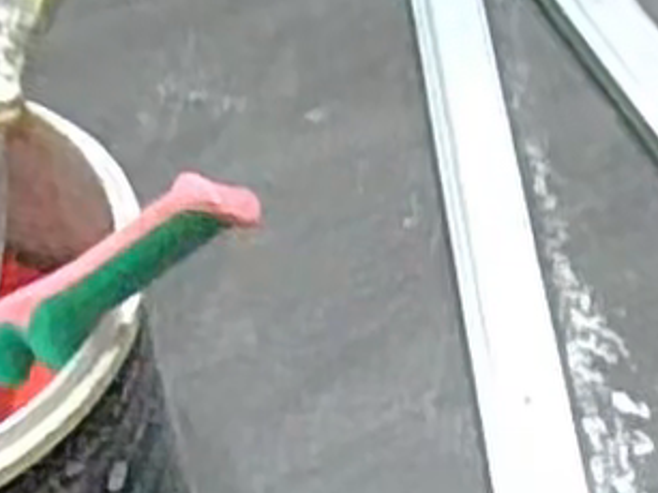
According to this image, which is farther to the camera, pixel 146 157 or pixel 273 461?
pixel 146 157

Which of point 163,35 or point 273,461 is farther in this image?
point 163,35

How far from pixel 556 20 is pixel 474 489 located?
0.989 ft

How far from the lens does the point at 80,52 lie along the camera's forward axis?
84.7 centimetres

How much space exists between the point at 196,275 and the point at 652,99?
0.828ft

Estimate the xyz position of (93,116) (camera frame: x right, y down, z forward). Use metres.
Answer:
(-0.120, -0.067, 0.811)

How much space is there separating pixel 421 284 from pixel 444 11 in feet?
0.598

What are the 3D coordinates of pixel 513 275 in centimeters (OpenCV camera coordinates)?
(8.5, 1.3, 70.7)

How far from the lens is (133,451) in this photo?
1.705ft

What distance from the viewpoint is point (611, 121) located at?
793 millimetres

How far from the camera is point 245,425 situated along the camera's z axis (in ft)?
2.250

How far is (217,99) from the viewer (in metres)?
0.828

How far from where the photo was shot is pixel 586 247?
0.749m

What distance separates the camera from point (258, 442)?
68.1cm

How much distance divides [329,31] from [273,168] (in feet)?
0.405

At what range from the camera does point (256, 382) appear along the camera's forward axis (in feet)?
2.298

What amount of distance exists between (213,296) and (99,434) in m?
0.237

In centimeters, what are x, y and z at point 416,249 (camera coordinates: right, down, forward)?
(4.2, 0.2, 73.5)

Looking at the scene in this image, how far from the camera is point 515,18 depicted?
85.1cm

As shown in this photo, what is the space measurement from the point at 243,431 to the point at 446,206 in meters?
0.152

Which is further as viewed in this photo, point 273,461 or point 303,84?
point 303,84
